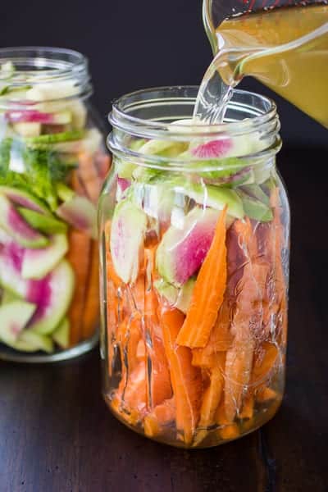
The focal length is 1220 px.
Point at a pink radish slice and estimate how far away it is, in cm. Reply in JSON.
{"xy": [186, 246], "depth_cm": 61.0}
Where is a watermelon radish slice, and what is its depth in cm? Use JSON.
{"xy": [127, 239], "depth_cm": 63.1}
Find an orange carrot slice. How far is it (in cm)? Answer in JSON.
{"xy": [279, 264], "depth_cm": 64.5}
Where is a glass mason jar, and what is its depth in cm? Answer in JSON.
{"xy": [193, 269], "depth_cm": 61.2}
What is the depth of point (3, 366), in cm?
73.4
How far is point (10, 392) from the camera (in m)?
0.699
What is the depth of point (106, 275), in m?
0.669
